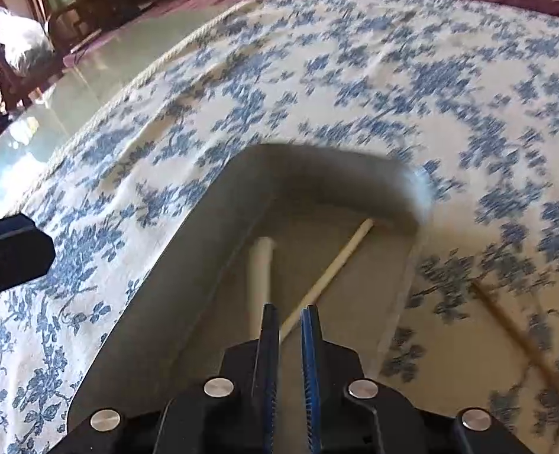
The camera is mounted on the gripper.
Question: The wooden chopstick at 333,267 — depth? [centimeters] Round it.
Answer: Approximately 21 cm.

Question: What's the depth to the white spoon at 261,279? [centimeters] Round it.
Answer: Approximately 22 cm.

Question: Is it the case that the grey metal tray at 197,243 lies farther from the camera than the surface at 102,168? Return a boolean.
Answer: False

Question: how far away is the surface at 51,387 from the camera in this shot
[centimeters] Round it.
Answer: Approximately 21 cm.

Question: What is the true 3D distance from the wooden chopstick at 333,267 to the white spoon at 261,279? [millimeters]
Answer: Approximately 45 mm.

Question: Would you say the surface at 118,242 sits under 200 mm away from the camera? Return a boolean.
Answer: False

